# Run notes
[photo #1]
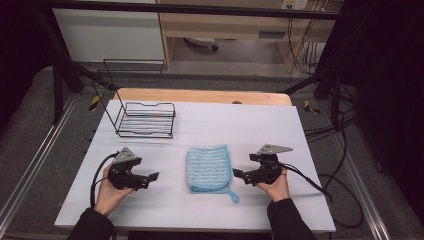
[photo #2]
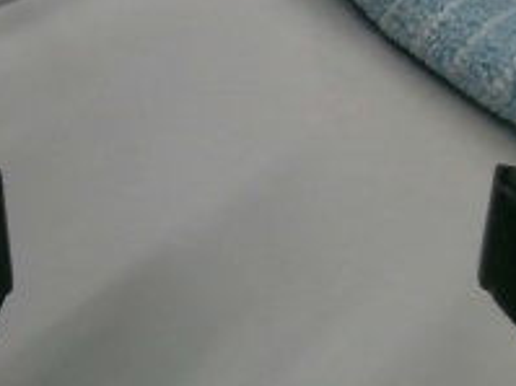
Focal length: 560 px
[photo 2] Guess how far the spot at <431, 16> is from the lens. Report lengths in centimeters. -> 19.1
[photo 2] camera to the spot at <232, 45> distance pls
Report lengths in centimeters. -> 19.2
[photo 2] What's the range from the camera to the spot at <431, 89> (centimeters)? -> 20.2
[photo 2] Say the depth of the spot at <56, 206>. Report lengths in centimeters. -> 14.9
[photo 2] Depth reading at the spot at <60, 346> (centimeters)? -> 13.2
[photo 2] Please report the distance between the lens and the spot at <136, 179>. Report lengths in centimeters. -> 15.9
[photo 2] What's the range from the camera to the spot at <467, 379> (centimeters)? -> 15.2
